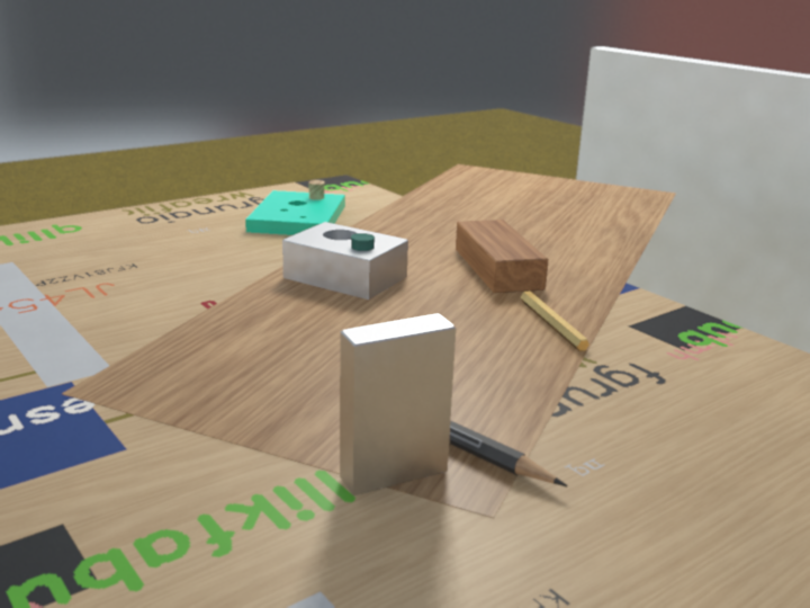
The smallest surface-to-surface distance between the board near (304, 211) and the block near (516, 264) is 100 mm.
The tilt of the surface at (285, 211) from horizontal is 1°.
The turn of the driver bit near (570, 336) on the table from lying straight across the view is 72°.
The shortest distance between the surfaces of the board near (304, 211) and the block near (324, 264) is 47 mm.
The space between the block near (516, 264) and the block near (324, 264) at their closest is 49 mm.
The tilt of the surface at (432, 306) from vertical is 90°.
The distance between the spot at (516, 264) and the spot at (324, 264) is 124 mm.
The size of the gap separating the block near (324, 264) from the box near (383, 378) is 180 mm.
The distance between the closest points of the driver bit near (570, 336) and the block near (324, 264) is 82 mm.
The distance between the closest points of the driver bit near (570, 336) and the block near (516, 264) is 16 mm.
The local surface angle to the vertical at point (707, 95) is 0°.
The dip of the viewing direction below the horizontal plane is 23°.
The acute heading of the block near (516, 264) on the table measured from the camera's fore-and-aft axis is 14°.
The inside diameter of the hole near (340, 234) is 24 mm.
